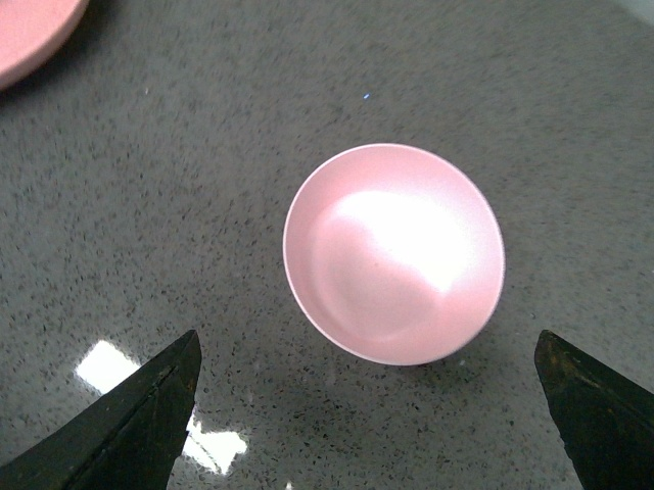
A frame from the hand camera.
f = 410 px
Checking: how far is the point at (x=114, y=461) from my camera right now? Depth: 2.6 in.
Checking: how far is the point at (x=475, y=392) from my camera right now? Depth: 9.6 in.
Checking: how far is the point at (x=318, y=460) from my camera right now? Depth: 8.7 in.
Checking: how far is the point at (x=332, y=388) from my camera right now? Depth: 9.1 in.
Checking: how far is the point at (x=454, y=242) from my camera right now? Depth: 9.7 in.
